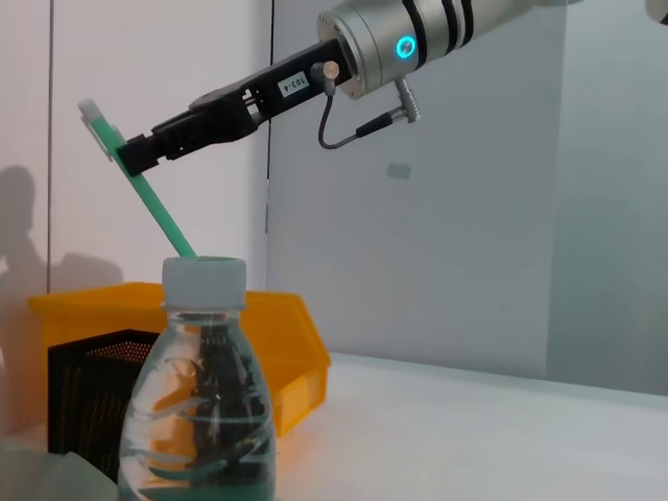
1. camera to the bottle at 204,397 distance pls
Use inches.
About 8.8in
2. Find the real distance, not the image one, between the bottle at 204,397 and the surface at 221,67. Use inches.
About 26.8in
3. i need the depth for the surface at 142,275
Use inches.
About 27.8in
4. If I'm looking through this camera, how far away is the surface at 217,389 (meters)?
About 0.227m
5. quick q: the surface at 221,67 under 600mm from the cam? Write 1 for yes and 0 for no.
0
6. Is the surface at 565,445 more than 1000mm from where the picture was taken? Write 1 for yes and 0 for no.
0
